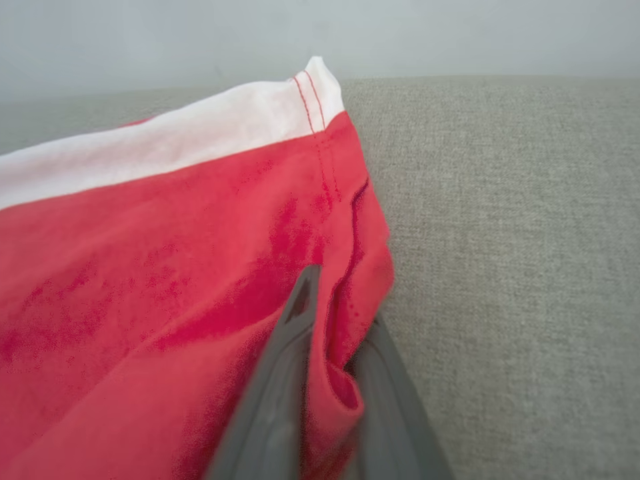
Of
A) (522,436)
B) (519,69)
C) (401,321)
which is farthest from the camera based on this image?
(519,69)

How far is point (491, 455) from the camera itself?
7.0 centimetres

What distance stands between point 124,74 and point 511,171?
0.445m

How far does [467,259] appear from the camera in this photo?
0.103 m

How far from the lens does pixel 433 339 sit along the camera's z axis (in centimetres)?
9.0

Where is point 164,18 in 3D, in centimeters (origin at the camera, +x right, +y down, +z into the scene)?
(-15.3, -21.9, 34.1)

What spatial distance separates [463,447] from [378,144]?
12.2 centimetres

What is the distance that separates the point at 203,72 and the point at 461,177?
34.9 centimetres

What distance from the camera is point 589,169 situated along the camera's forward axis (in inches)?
4.49

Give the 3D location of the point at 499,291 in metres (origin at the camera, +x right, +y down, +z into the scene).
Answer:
(0.055, 0.015, 0.094)

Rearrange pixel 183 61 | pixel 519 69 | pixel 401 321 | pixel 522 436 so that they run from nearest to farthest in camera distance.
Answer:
pixel 522 436 → pixel 401 321 → pixel 519 69 → pixel 183 61

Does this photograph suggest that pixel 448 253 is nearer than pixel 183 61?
Yes

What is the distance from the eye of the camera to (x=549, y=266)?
94 mm

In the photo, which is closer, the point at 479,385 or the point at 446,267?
the point at 479,385

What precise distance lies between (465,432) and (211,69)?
40.8 centimetres

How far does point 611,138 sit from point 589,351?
9.6 centimetres

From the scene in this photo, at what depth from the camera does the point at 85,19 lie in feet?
1.180

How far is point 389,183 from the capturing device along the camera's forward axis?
132 mm

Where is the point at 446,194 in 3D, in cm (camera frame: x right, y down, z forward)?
(4.9, -1.7, 12.2)

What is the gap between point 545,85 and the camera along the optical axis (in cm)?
15.6

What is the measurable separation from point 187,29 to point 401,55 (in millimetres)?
214

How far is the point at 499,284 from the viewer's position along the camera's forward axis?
95 mm

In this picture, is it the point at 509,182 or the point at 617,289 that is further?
the point at 509,182
